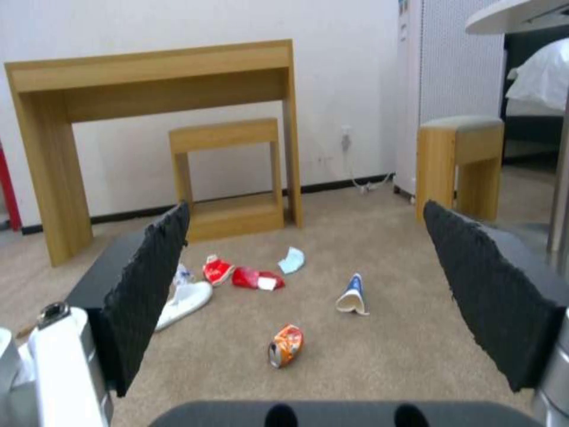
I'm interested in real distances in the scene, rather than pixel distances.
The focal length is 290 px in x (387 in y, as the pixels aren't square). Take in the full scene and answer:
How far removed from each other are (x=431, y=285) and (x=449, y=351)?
0.962 ft

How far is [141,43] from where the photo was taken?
6.293 ft

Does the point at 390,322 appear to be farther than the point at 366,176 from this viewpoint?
No

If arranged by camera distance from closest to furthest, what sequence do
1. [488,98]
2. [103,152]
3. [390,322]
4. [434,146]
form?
[390,322] < [434,146] < [488,98] < [103,152]

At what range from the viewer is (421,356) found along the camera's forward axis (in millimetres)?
771

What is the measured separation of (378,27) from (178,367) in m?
2.148

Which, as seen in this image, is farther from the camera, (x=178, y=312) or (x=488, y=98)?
(x=488, y=98)

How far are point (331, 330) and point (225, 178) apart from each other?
4.789 feet

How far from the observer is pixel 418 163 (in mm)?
1512

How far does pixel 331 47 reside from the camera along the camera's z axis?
6.879ft

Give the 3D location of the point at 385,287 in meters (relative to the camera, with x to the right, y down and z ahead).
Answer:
(0.377, 0.210, 1.063)

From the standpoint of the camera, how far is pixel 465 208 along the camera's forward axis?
1592 millimetres

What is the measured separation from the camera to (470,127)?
1324 mm

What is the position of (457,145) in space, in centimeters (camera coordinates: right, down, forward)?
(80.8, -23.7, 131.4)

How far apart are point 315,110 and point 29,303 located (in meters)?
1.858

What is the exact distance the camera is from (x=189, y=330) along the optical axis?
0.949 metres

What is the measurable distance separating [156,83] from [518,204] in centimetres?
221.3

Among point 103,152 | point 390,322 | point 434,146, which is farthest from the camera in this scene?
point 103,152

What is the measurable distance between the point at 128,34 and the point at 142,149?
0.580m

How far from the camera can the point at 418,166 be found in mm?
1515

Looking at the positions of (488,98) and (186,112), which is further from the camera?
(186,112)

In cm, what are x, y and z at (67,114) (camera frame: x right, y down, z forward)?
(-129.7, -43.8, 166.3)

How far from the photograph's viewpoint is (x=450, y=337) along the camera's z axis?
2.689 ft
